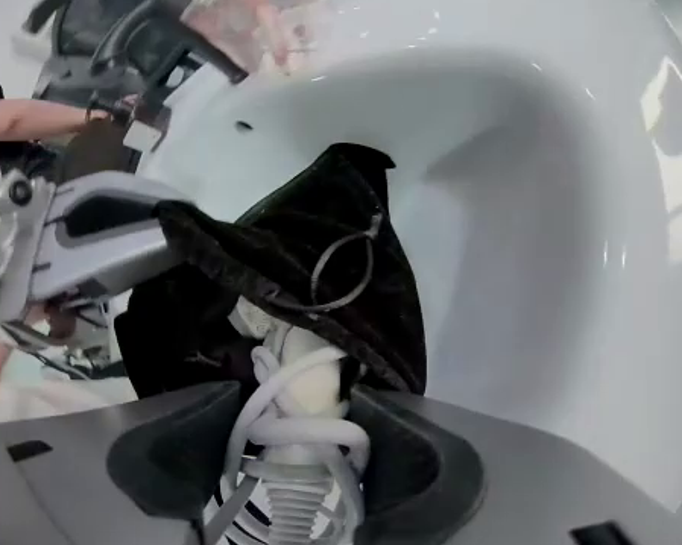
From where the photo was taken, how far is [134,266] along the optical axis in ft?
0.298

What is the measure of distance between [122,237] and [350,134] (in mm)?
183

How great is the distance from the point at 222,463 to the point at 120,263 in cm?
10.7

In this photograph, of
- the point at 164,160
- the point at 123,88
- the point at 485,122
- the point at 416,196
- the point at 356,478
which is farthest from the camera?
the point at 123,88

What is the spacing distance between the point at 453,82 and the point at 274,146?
0.182 metres

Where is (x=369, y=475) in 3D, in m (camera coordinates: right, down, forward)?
(0.015, 0.081, 0.075)

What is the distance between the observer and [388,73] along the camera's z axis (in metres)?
0.120

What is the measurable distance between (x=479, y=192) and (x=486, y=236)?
3.2 centimetres

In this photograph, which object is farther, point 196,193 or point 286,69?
point 196,193

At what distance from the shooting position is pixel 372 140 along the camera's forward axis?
0.588 ft

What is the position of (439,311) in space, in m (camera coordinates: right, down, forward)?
(0.077, 0.030, 0.175)

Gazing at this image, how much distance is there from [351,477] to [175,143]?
415mm

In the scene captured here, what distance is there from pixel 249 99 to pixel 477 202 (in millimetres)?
213

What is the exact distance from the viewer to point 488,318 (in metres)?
0.153

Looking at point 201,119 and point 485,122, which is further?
point 201,119

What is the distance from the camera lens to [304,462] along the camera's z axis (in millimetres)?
74

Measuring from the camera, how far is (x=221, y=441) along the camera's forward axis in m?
0.067

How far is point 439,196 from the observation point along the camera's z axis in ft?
0.603

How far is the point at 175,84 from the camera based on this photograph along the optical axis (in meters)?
0.916

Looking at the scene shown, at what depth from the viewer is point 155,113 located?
0.255m

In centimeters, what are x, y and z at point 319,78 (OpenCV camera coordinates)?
(-0.9, -13.9, 13.6)

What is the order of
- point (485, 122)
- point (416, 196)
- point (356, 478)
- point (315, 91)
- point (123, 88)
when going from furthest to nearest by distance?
point (123, 88), point (416, 196), point (315, 91), point (485, 122), point (356, 478)

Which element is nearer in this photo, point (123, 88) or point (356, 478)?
point (356, 478)
